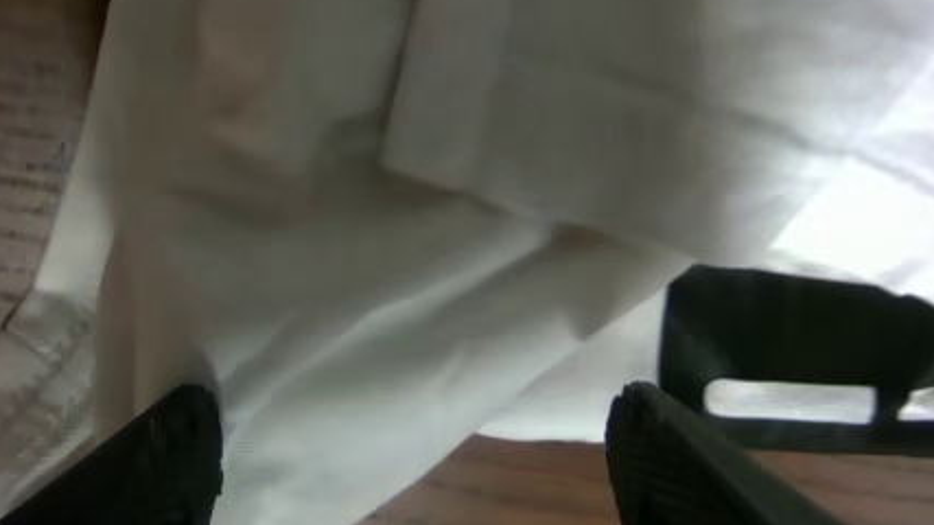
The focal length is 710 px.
[INFO] forward reach from the fingertips to the white cloth at (565,33): 1.5 in
[INFO] in-hand camera vertical offset from the gripper axis to the white cloth at (565,33): Up: 1.7 in
[INFO] gripper lateral delta to the white cloth at (565,33): Right: 0.9 in
